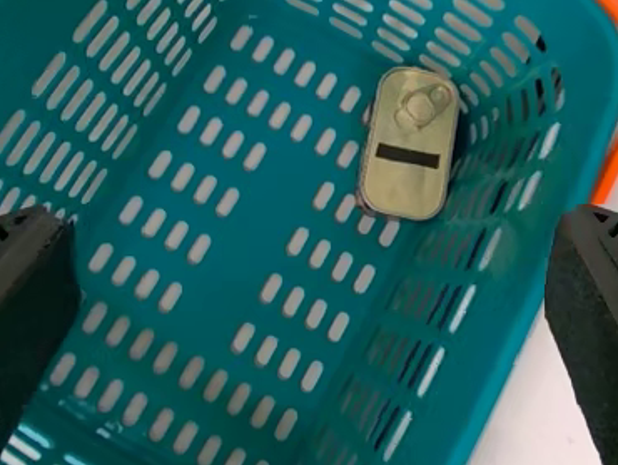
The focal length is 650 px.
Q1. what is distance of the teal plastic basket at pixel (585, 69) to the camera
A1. The teal plastic basket at pixel (585, 69) sits about 30.7 cm away.

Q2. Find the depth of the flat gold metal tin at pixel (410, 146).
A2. Roughly 42.6 cm from the viewpoint.

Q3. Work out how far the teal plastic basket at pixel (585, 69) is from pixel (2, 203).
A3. I'd say 30.1 cm.

